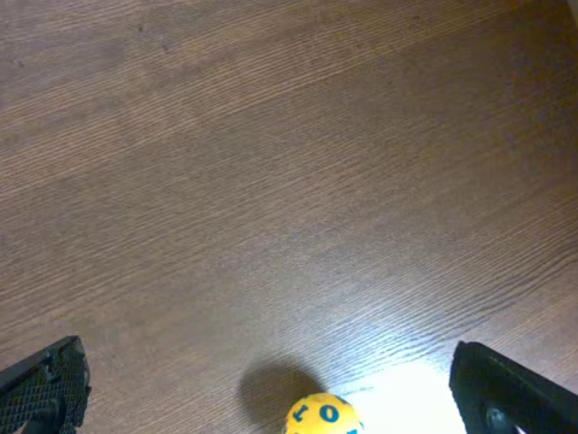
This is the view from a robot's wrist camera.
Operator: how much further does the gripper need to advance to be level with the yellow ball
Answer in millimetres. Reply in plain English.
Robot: Something like 127 mm.
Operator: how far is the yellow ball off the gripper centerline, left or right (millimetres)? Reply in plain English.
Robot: That's 34 mm to the right.
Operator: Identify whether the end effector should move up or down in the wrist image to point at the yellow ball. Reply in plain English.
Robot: Shift down, then it points at the yellow ball.
